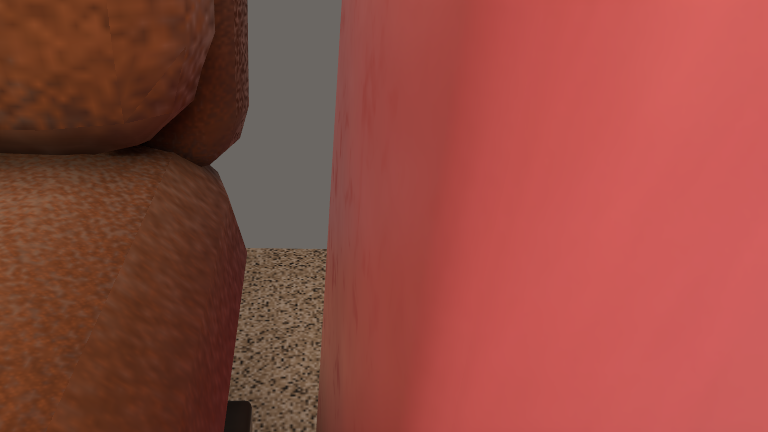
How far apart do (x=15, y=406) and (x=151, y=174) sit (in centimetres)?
21.7

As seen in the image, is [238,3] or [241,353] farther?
[241,353]

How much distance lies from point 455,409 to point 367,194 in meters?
0.134

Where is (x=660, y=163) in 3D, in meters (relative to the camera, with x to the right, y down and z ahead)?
(0.045, -0.009, 0.095)

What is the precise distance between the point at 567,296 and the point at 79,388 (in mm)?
219

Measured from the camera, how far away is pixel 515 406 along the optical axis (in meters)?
0.131

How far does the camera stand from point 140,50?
1.178 ft

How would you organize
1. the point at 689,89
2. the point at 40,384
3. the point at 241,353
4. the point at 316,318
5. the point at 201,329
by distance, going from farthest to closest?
the point at 316,318, the point at 241,353, the point at 201,329, the point at 40,384, the point at 689,89

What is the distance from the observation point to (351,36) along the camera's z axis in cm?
34.7

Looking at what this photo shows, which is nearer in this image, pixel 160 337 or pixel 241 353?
pixel 160 337

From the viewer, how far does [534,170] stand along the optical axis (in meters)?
0.109

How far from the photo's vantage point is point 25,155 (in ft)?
1.296

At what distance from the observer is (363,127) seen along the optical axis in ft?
0.922

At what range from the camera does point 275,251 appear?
55.85 inches

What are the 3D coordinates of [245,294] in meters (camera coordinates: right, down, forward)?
(-0.298, 0.169, 1.259)

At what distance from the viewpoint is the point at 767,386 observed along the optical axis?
11.5cm

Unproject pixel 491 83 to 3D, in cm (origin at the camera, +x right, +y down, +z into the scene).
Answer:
(2.1, -2.6, 11.4)

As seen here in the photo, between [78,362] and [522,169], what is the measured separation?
0.227 meters

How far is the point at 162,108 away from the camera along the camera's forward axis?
1.302ft

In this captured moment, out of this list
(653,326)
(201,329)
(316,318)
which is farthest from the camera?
(316,318)

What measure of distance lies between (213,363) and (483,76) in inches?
11.46
